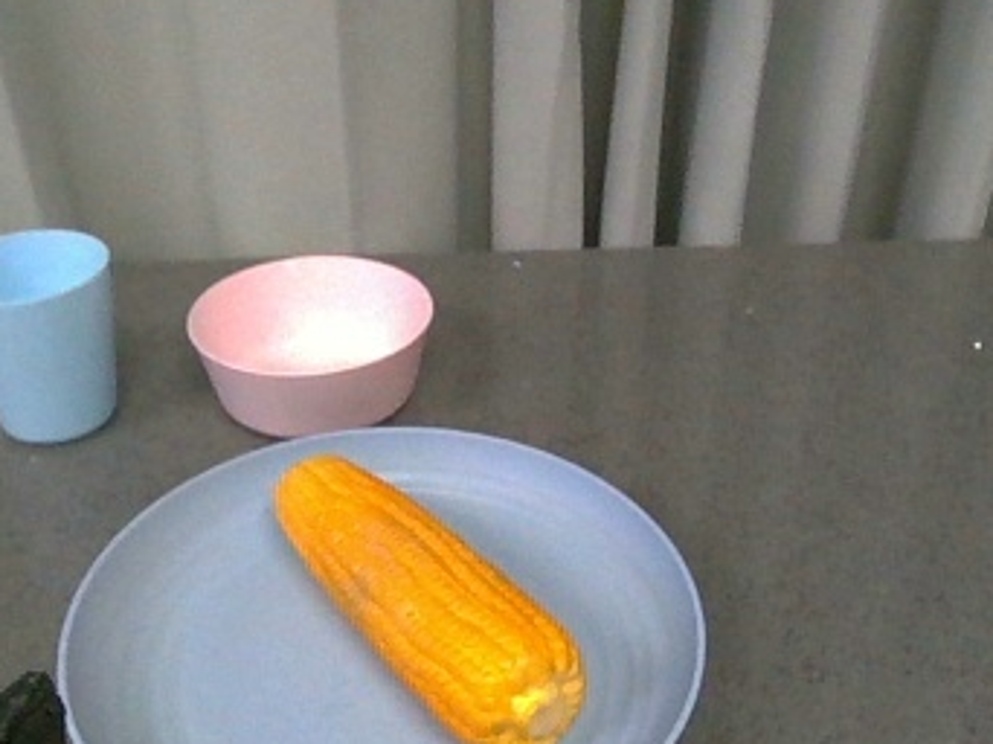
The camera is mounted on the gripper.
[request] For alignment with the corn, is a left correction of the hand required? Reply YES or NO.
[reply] YES
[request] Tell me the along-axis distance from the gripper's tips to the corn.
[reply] 9 in
